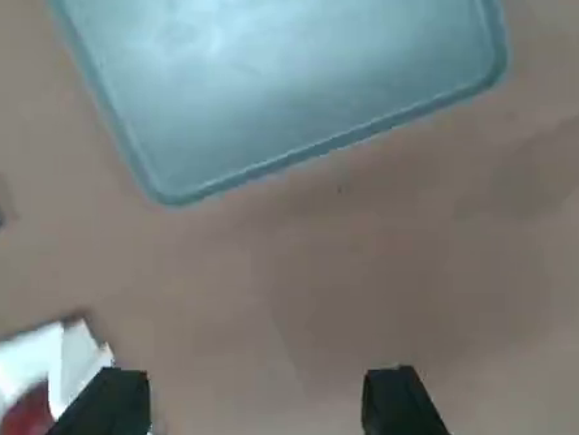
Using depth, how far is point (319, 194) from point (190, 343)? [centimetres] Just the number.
21.1
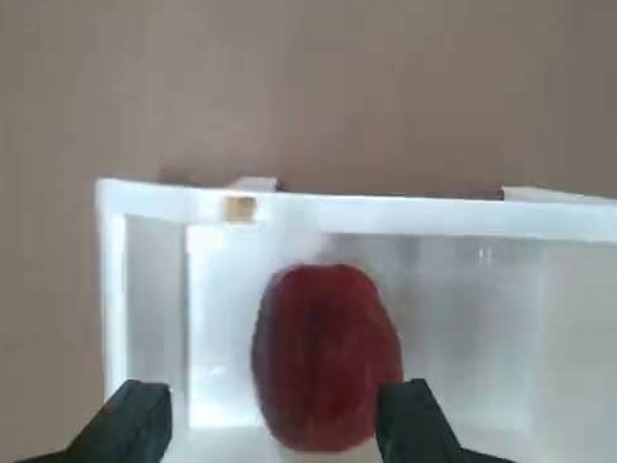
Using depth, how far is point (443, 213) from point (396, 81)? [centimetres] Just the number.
12.1
